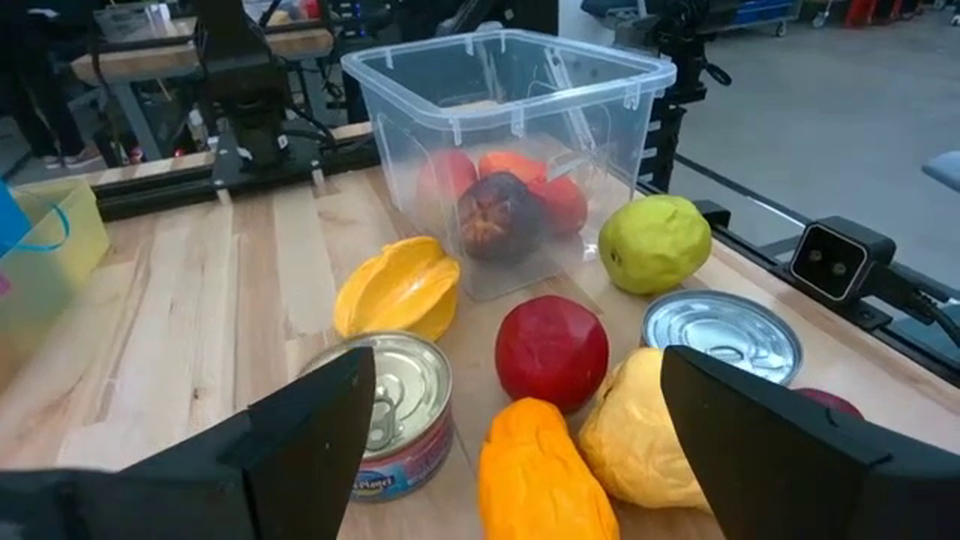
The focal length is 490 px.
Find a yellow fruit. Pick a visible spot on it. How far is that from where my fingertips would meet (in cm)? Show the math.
Where the fingertips would meet: pixel (528, 359), depth ≈ 11.0 cm
Yellow fruit: pixel (654, 233), depth ≈ 32.9 cm
Ahead = object depth - fingertip depth = 32.9 - 11.0 = 21.9 cm
Right of the fingertips ≈ 10.6 cm
Down from the fingertips ≈ -4.7 cm
Distance = √(ahead² + right² + down²) = √(21.9² + 10.6² + (-4.7)²) = 24.8 cm
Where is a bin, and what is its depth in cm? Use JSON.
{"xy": [468, 95], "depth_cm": 52.0}
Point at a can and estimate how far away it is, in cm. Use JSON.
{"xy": [711, 321], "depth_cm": 29.5}
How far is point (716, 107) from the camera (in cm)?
333.5
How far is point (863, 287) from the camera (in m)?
0.318
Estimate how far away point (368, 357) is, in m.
0.100
